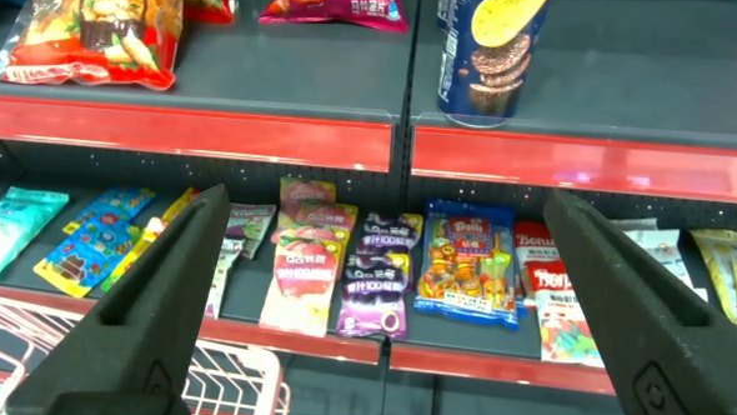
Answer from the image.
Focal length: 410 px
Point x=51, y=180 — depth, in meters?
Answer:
Point x=51, y=180 sits about 0.904 meters away.
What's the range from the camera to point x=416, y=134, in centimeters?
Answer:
It's roughly 33.8 centimeters from the lens.
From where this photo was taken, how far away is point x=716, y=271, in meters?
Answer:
I'd estimate 0.710 meters.
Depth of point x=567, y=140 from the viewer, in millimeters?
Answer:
Point x=567, y=140 sits about 327 millimeters away.
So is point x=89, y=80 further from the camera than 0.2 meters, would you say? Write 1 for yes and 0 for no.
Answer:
1
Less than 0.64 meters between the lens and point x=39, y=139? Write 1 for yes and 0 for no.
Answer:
1
